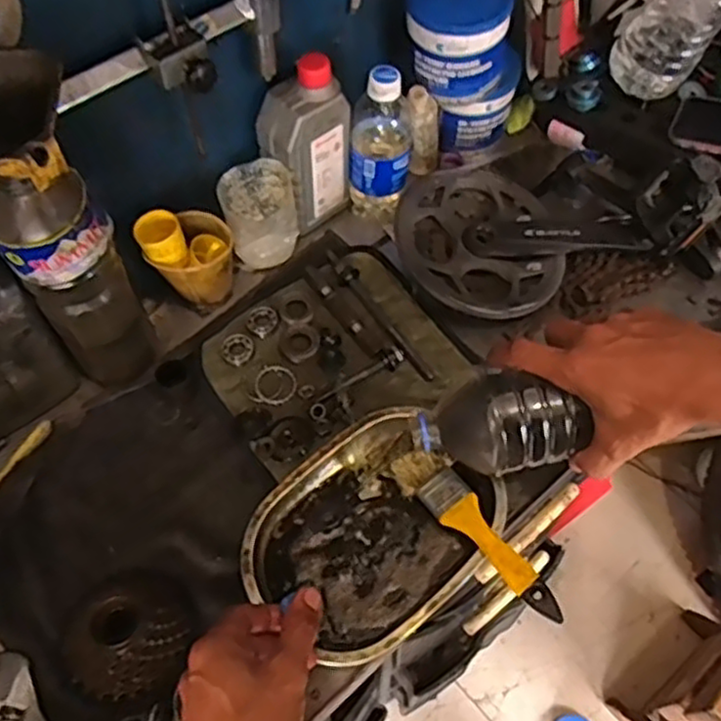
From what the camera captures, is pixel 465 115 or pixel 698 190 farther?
pixel 465 115

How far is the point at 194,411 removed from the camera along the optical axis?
2.188 ft

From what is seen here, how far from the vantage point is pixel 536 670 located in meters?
1.32

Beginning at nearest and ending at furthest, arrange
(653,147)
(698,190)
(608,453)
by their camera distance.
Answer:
(608,453) → (698,190) → (653,147)

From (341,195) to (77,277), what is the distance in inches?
12.28

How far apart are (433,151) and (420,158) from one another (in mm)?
22

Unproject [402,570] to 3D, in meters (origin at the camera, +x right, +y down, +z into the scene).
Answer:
(0.034, 0.168, 0.573)

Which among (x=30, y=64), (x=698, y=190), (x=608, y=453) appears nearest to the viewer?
(x=30, y=64)

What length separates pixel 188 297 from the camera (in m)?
0.71

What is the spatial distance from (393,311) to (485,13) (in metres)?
0.30

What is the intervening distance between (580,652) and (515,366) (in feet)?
3.33

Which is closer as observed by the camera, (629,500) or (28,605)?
(28,605)

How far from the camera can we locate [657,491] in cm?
148.0

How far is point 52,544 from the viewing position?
0.60m

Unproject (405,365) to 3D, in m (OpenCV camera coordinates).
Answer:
(0.043, 0.005, 0.680)

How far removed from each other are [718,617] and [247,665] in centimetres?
124.5

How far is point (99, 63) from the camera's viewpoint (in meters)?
0.53

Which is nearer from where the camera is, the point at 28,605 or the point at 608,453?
the point at 608,453

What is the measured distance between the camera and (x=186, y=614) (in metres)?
0.57

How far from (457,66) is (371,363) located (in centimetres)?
30.6

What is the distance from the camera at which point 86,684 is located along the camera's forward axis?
53.4cm

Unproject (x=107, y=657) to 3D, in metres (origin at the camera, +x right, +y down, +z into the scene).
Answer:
(-0.188, 0.222, 0.534)

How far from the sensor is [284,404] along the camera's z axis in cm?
66.4
